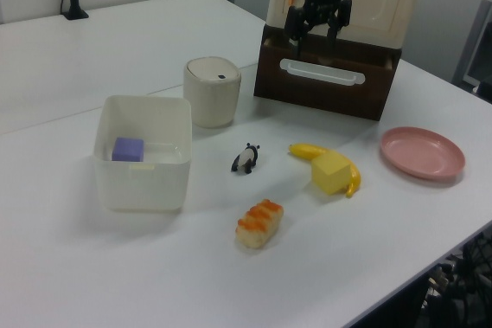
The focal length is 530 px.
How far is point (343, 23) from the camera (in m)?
1.088
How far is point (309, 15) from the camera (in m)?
1.023
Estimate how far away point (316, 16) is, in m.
1.027
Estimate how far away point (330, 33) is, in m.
1.102
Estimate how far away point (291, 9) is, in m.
1.014
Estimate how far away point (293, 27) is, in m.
1.017
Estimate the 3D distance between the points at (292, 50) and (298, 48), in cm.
1.4
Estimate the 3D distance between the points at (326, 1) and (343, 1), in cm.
8.2
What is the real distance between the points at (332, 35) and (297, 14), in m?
0.131
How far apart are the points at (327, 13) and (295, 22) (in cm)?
7.8
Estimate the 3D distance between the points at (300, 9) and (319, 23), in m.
0.062
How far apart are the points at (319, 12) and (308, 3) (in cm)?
2.9
